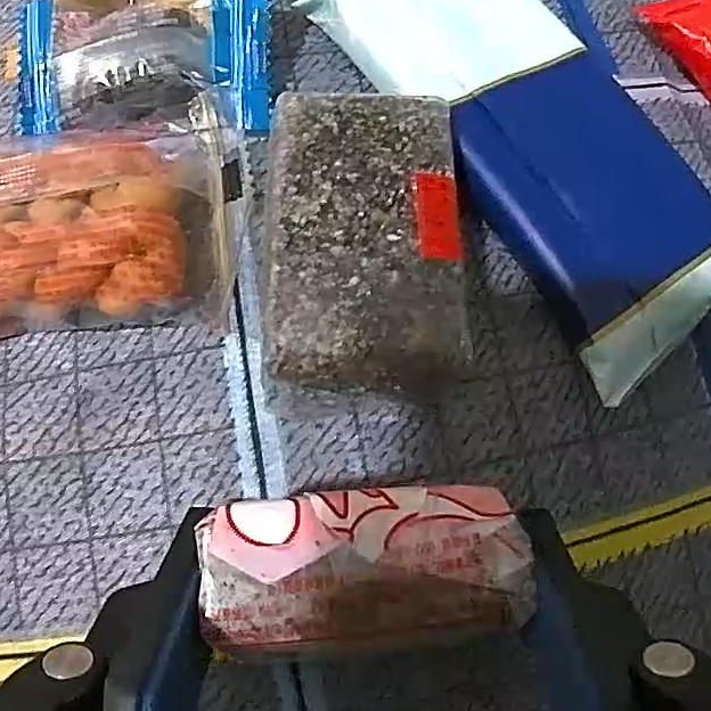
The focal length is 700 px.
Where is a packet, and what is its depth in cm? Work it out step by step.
Location: (362, 568)
Edge pixels: (199, 584), (531, 554)
Size in pixels = √((531 − 199)² + (584 − 554)²) = 333 px
Real size ≈ 4.9 cm
Depth = focal length × real size / size in pixels = 700 × 4.9 / 333 = 10.3 cm
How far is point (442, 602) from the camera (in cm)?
9.6
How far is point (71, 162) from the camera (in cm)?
13.3
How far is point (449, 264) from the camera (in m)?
0.123
